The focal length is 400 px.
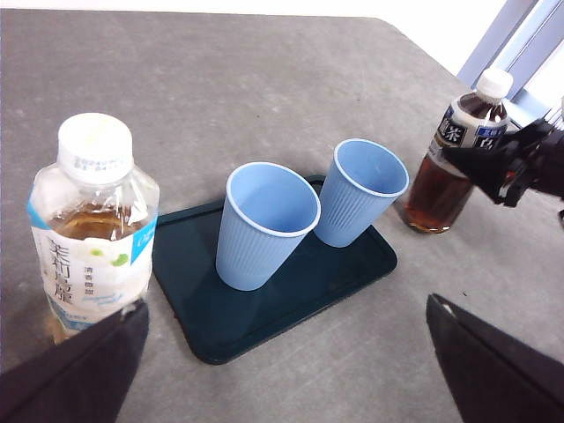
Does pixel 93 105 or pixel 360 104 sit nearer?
pixel 93 105

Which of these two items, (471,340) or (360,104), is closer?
(471,340)

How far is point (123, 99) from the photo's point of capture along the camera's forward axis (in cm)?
52.3

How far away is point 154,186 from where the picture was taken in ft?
0.736

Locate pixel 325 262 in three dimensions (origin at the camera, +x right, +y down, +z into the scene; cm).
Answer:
(4.2, 5.7, 45.2)

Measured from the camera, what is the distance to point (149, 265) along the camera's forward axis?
24.8 cm

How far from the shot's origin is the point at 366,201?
39.7 centimetres

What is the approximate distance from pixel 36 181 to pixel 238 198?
0.186 m

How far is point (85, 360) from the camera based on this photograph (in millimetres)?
91

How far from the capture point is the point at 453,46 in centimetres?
136.0

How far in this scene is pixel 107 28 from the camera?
61.6 cm

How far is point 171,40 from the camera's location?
65.5 cm

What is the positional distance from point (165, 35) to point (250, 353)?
53.8 cm

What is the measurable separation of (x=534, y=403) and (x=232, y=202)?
0.857 ft

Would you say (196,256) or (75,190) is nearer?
(75,190)

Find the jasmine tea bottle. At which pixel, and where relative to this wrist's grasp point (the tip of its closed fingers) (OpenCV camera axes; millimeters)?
(92, 229), offset (-96, -21, 71)

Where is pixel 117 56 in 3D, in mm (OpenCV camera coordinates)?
(-245, -223, 578)

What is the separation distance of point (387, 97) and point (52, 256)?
693 mm
